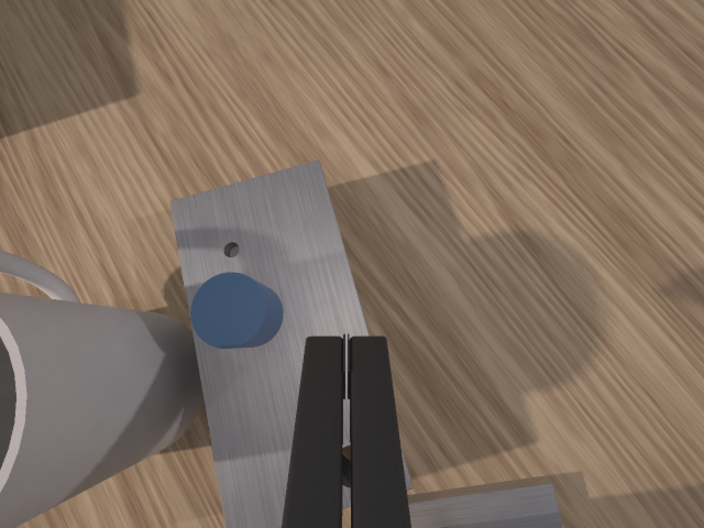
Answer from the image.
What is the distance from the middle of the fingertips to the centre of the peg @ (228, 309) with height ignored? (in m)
0.054
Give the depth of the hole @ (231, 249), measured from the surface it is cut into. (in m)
0.008
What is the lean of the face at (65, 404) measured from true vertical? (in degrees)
0
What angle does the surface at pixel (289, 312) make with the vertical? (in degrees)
89
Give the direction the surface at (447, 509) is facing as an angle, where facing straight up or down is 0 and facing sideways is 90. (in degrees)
0
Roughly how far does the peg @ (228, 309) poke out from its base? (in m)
0.031
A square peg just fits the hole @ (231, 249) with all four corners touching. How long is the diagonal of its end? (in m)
0.009
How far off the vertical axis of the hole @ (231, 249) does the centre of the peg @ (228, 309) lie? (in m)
0.037
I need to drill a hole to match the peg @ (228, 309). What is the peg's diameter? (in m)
0.032
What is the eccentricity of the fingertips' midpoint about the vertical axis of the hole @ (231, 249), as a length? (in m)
0.082
